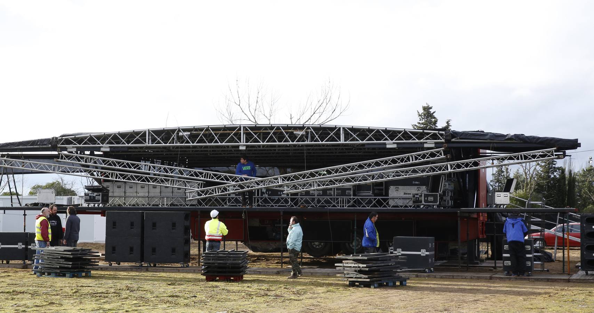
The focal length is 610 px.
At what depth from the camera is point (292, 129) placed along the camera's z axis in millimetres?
20000

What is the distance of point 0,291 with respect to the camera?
11.8 meters

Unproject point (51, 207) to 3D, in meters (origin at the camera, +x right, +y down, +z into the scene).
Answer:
(-6.37, 1.31, 15.83)

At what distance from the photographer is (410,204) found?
2055 centimetres

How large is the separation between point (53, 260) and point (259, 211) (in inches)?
272

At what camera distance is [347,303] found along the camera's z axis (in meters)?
10.7

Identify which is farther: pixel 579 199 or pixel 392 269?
pixel 579 199

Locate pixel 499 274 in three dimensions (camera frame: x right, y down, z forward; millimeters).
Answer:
(5260, 3080, 15852)

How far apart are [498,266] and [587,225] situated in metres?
4.65

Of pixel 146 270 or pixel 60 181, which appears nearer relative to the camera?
pixel 146 270

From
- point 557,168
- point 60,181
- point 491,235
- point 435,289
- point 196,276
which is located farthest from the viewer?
point 60,181

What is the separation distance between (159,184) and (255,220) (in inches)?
144

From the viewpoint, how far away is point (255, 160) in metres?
25.0

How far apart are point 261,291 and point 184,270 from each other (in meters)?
5.44

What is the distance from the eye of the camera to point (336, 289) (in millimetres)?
12891

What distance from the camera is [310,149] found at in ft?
72.2

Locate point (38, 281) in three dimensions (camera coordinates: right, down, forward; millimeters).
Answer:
(-5923, 2864, 13961)

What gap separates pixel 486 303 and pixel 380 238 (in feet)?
28.4

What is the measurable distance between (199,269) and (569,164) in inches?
1455

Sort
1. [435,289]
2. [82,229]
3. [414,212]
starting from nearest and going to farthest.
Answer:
[435,289] < [414,212] < [82,229]

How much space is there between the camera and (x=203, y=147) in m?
22.0

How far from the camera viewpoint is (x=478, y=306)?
407 inches

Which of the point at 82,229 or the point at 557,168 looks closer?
the point at 82,229
